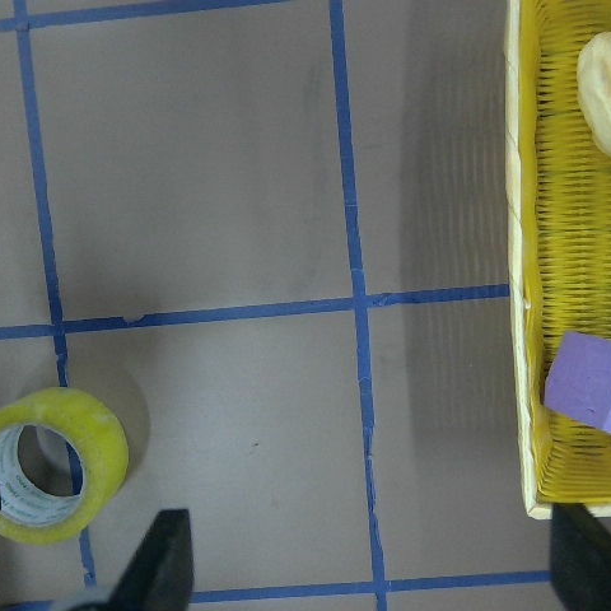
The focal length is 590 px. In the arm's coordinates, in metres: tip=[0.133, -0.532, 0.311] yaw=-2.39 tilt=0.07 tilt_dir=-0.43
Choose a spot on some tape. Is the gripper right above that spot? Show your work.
Tape: at (36, 516)
Going straight down, the gripper lands at: (353, 364)
Offset right in the image ≈ -0.249 m
Offset up in the image ≈ -0.110 m
Image right, in the arm's axes = (cos(yaw), sin(yaw)) = (cos(-2.39), sin(-2.39)) = (-0.731, -0.683)
Image up, in the arm's axes = (-sin(yaw), cos(yaw)) = (0.683, -0.731)
Move = offset right · image right + offset up · image up = -0.249 · (-0.731, -0.683) + (-0.110) · (0.683, -0.731) = (0.107, 0.250) m
Goal = tip + move = (0.133, -0.532) + (0.107, 0.250) = (0.240, -0.282) m
Length of the move = √(0.107² + 0.250²) = 0.272 m
Lined up (within 0.02 m)? 0.272 ≥ 0.02, so no
